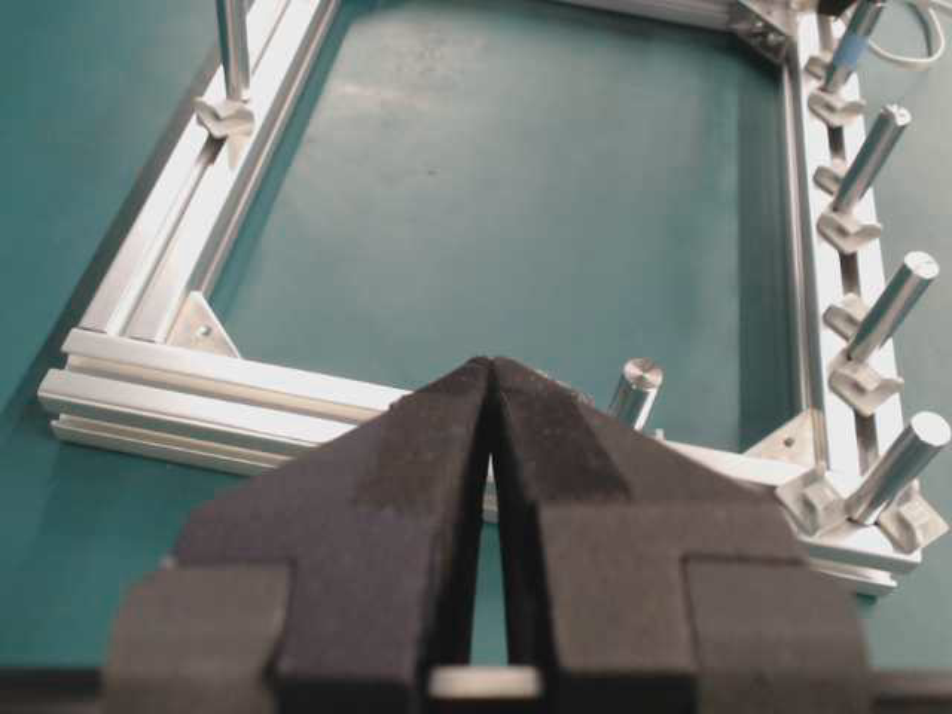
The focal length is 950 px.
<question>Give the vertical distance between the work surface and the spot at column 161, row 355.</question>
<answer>3 centimeters.</answer>
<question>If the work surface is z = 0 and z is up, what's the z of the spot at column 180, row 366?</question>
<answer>3 centimeters.</answer>
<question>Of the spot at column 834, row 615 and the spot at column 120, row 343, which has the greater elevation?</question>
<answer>The spot at column 834, row 615.</answer>
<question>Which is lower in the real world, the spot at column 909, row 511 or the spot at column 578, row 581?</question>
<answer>The spot at column 909, row 511.</answer>
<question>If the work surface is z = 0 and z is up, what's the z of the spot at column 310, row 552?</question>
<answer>24 centimeters.</answer>
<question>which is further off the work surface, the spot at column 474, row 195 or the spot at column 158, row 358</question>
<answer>The spot at column 158, row 358.</answer>
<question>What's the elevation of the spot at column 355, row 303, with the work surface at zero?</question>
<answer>0 centimeters.</answer>
